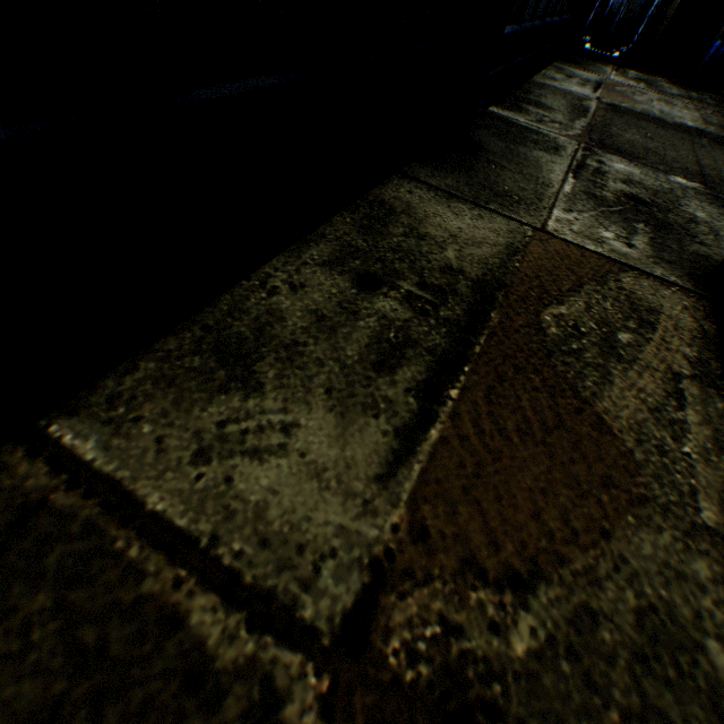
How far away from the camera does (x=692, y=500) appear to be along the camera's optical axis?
2.16m

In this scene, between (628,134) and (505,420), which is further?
(628,134)

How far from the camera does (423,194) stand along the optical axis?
4.22 m

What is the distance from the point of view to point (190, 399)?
2.04 m

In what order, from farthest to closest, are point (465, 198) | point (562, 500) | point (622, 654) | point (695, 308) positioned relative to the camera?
1. point (465, 198)
2. point (695, 308)
3. point (562, 500)
4. point (622, 654)

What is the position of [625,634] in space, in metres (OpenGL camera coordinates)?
(1.20, -1.24, -1.65)

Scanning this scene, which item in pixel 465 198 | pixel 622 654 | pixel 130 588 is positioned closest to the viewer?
pixel 130 588

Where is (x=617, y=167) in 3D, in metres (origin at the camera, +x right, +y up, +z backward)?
(4.29, 3.27, -6.09)

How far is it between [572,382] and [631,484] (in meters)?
0.75

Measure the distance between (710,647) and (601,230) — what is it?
4200 mm

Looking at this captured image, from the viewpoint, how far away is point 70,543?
1.52 metres

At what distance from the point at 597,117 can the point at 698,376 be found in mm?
8313

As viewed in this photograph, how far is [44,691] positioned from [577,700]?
1990 millimetres

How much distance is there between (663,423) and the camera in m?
2.52

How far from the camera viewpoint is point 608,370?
2783 millimetres

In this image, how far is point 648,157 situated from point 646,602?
26.9ft

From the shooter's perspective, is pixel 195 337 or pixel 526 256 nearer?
pixel 195 337

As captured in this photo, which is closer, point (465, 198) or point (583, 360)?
point (583, 360)

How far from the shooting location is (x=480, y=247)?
12.0 ft

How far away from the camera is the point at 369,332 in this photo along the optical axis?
2.62 metres

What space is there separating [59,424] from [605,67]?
2026cm

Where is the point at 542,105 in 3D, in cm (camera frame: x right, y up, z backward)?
(404, 574, -811)

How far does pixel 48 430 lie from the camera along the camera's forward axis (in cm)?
180
